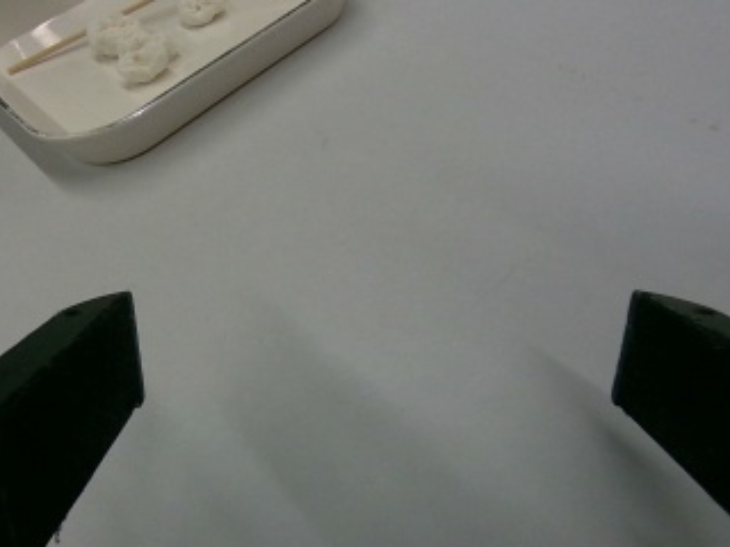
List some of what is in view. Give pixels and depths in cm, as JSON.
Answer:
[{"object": "tray", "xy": [190, 108], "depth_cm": 17.5}]

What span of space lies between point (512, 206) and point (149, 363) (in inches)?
4.20

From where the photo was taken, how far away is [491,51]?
188 mm

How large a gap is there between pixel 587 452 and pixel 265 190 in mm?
112

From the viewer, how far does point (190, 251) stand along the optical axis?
0.472 ft

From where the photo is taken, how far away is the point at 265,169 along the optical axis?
0.530ft

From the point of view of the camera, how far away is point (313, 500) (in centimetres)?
10.1

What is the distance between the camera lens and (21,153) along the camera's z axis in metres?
0.182

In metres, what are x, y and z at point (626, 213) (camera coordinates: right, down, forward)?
(0.070, -0.016, 0.138)

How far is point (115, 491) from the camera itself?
10.5 centimetres

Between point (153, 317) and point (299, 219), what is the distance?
5.0 cm

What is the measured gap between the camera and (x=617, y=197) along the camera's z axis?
0.463 ft

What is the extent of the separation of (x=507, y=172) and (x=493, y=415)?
0.076 meters

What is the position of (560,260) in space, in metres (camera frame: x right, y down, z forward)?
(0.050, -0.003, 0.130)

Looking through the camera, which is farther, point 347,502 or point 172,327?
point 172,327

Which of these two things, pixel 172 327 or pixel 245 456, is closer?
pixel 245 456

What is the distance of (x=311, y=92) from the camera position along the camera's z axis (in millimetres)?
185

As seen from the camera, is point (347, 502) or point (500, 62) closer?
point (347, 502)
